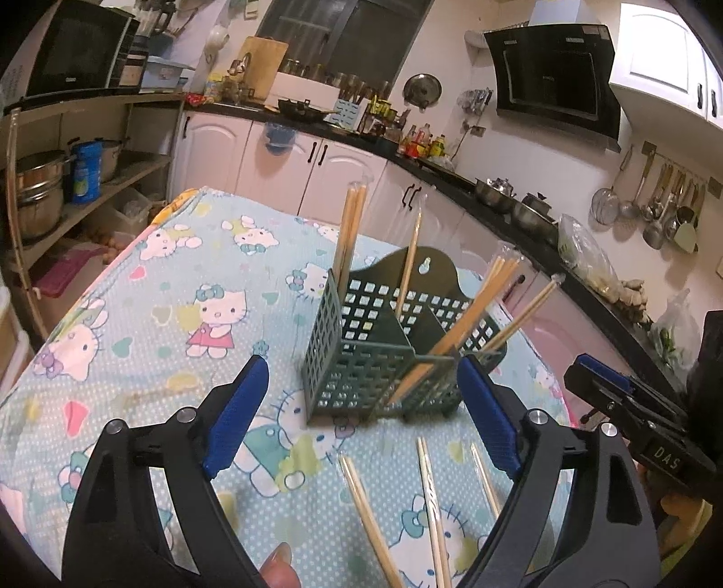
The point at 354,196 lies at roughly 21.0 centimetres from the camera.
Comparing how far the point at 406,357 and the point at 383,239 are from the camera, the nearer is the point at 406,357.
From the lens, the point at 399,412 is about 26.8 centimetres away.
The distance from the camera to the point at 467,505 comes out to 19.9 centimetres.
